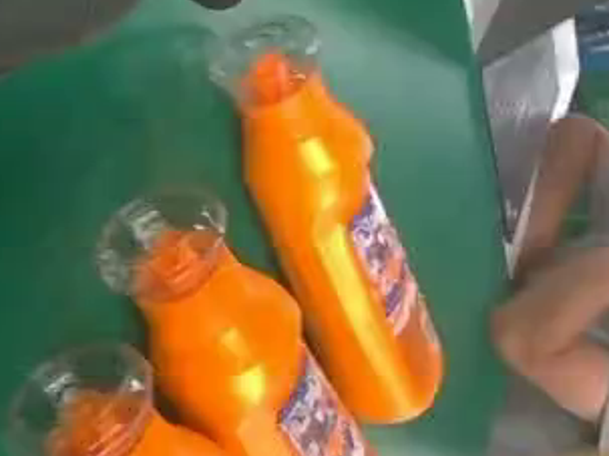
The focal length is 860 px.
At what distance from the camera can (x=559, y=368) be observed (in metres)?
0.90

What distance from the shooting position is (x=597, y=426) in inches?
35.52

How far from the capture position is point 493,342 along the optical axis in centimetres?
95.8

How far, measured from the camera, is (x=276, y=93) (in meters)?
0.46

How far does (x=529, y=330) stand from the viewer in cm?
90.7

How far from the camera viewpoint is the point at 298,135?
0.47m
